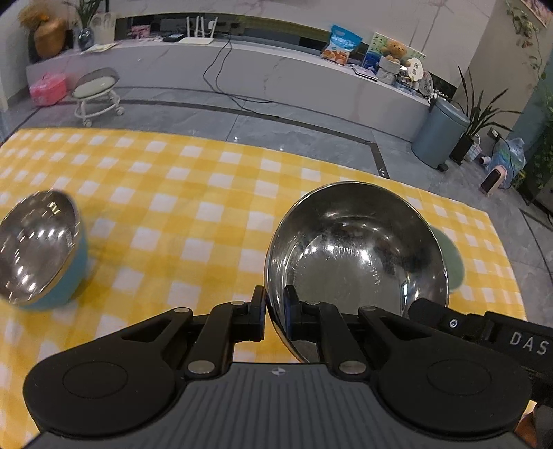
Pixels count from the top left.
What distance separates the steel bowl at (356, 249) from the camera in mm? Just the number. 176
closer one? the spot at (394, 209) / the yellow-and-white checked tablecloth at (207, 193) spot at (394, 209)
What's farther from the viewpoint: the spot at (299, 247) or the spot at (401, 55)? spot at (401, 55)
how far apart the steel bowl at (356, 249) and the yellow-and-white checked tablecloth at (207, 193)
In mm, please. Just the number. 202
Depth estimate for the spot at (69, 277), please. In mm, please. Just the number. 159
Work out how much farther the spot at (387, 123) lies from the camera than the spot at (158, 145) does. In mm, please. Just the number. 1005
What is the depth value of the spot at (344, 164) in mm? Just the number. 1092
